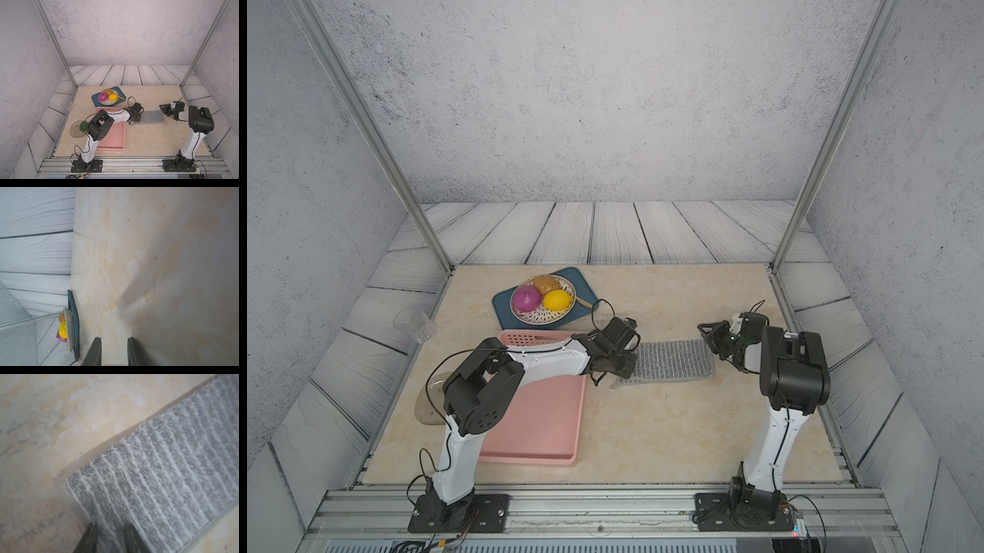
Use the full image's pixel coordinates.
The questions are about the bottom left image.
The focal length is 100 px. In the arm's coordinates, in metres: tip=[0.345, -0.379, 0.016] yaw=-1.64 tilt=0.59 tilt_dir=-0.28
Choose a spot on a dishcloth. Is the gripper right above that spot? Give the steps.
Dishcloth: pixel (162, 482)
Spot straight below the gripper: (106, 522)
Offset right in the image ~ 0.054 m
Offset up in the image ~ 0.036 m
Image right, in the arm's axes = (cos(yaw), sin(yaw)) = (cos(-1.64), sin(-1.64)) = (-0.069, -0.998)
Image up, in the arm's axes = (-sin(yaw), cos(yaw)) = (0.998, -0.069)
Move = offset right * image right + offset up * image up = 0.054 * (-0.069, -0.998) + 0.036 * (0.998, -0.069) = (0.032, -0.056) m
Goal = tip + move = (0.345, -0.379) + (0.032, -0.056) = (0.377, -0.435) m
Distance to move = sqrt(0.032**2 + (-0.056)**2) = 0.064 m
Lined up (within 0.02 m)? 0.064 >= 0.02, so no
